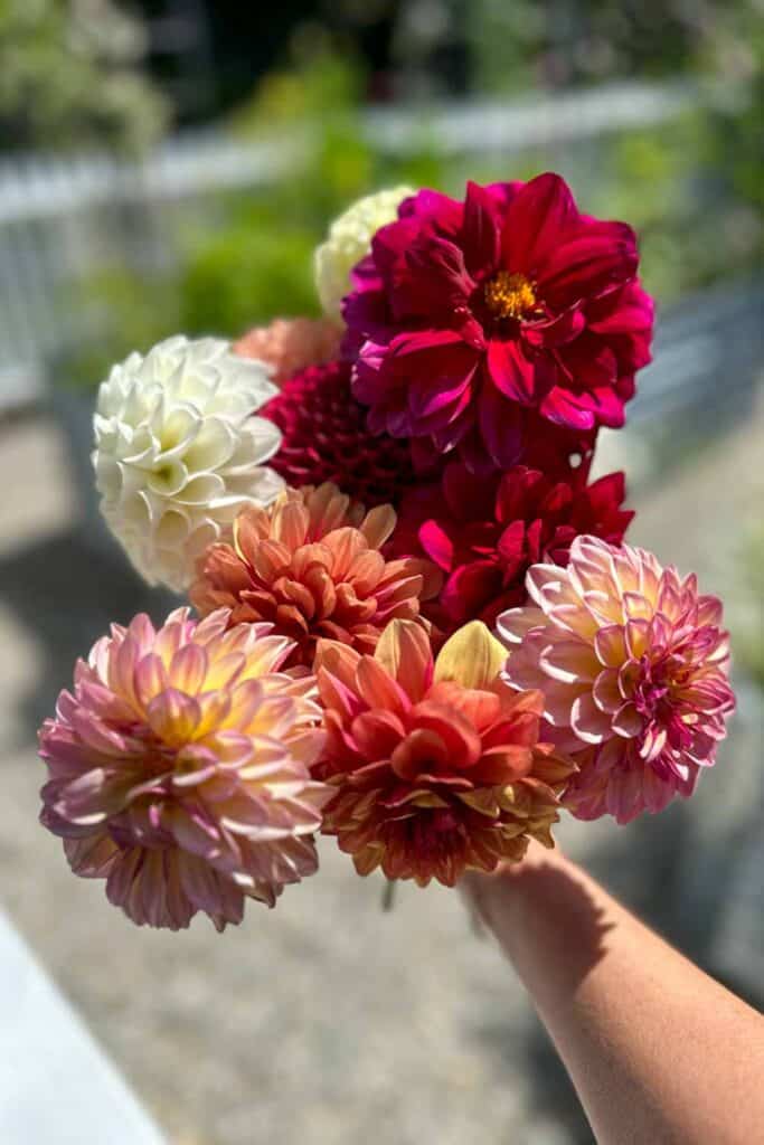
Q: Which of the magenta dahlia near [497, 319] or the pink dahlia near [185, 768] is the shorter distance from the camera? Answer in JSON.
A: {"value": "pink dahlia"}
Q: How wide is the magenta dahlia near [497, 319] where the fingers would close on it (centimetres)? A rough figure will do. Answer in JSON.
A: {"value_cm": 12}
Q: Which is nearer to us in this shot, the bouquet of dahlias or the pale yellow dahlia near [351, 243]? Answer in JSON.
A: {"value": "bouquet of dahlias"}
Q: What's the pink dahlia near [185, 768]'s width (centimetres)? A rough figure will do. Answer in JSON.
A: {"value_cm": 11}
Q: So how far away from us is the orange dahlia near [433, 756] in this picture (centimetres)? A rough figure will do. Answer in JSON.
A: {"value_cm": 52}
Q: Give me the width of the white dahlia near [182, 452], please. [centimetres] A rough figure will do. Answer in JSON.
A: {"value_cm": 10}
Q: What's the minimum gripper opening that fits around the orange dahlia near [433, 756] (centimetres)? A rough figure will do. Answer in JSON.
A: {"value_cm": 10}
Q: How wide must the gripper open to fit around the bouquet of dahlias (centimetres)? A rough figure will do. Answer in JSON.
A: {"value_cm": 27}
